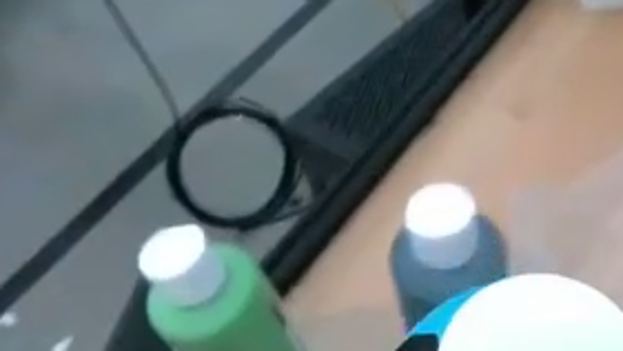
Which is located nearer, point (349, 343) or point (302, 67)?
point (349, 343)

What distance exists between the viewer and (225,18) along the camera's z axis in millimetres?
2327

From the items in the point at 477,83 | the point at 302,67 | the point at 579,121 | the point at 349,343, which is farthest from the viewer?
the point at 302,67

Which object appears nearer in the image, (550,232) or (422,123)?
(550,232)

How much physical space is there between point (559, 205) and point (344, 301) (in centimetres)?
15.7

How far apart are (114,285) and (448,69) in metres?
1.239

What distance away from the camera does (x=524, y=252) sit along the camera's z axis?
44.6 centimetres

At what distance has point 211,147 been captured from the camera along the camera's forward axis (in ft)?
6.129

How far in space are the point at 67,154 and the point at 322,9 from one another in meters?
0.820

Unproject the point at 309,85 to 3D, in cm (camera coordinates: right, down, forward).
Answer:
(0.4, -23.9, 200.5)

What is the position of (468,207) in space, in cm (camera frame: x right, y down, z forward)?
(6.1, 1.2, 27.3)

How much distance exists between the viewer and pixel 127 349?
0.453m

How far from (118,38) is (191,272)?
7.261 feet

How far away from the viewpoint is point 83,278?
5.490 feet

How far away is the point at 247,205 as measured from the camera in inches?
66.75

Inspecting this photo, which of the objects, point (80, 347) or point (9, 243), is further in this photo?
point (9, 243)

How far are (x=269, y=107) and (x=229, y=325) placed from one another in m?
1.706

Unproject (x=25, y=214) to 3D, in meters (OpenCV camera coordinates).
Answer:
(-0.684, 0.102, 1.930)

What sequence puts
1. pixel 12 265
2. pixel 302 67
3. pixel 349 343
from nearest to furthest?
pixel 349 343
pixel 12 265
pixel 302 67

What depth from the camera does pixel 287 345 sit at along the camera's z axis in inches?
12.72

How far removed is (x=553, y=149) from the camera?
49.7 centimetres

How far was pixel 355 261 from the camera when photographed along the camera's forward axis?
0.480 meters

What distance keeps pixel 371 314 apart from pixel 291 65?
5.532ft
